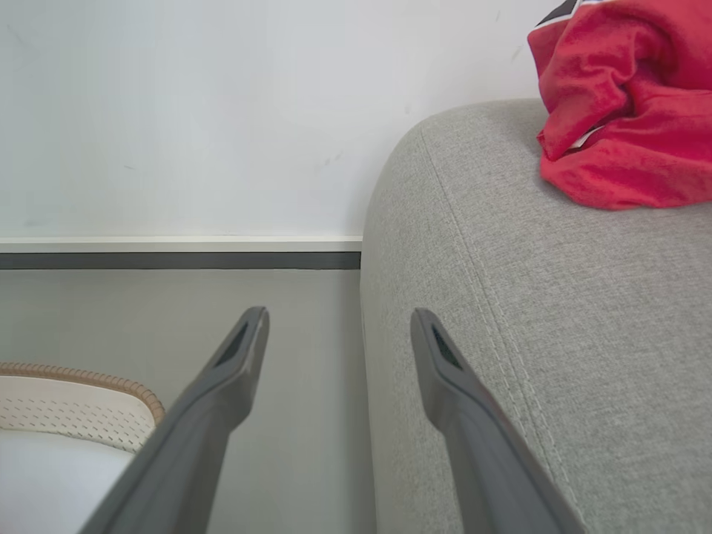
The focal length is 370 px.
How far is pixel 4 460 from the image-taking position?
0.336 metres

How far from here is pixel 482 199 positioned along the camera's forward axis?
0.229 metres

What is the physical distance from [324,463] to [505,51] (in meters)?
0.540

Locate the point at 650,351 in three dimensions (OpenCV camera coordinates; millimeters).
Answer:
(112, 32, 134)

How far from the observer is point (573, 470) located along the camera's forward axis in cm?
11.7

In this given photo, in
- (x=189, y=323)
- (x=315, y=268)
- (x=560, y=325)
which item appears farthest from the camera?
(x=315, y=268)

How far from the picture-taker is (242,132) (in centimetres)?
49.4

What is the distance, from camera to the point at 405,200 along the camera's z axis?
0.287 metres

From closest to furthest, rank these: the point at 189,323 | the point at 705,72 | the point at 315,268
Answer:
1. the point at 705,72
2. the point at 189,323
3. the point at 315,268

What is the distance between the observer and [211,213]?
577 millimetres

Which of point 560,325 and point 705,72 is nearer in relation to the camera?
point 560,325

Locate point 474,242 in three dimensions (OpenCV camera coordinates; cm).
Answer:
(6.7, -1.4, 20.9)

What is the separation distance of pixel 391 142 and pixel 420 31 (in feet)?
0.435

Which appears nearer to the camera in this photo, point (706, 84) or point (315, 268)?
point (706, 84)

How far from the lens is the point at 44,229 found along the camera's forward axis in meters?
0.574

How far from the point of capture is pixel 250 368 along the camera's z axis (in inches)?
3.30

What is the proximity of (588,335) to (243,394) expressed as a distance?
13.8cm

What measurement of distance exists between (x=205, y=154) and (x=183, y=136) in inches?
1.38

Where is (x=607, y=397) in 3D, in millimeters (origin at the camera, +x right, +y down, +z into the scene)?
(92, 47, 127)

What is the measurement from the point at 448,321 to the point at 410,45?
0.382 m

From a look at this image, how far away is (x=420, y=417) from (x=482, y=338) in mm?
53

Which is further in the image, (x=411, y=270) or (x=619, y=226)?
(x=411, y=270)

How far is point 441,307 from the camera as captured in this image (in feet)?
0.652
